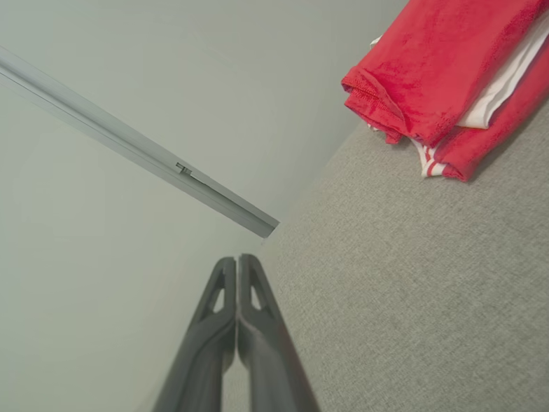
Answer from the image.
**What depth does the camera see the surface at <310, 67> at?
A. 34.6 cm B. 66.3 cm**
B

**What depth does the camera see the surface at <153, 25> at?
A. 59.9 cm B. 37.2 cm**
A

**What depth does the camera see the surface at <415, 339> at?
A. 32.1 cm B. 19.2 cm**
B

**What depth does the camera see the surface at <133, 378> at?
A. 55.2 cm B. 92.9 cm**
B

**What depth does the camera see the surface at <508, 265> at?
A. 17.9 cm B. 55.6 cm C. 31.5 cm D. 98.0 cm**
A

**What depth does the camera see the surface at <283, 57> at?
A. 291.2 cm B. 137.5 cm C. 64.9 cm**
C

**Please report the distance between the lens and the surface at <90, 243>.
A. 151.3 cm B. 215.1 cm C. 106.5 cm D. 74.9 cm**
D

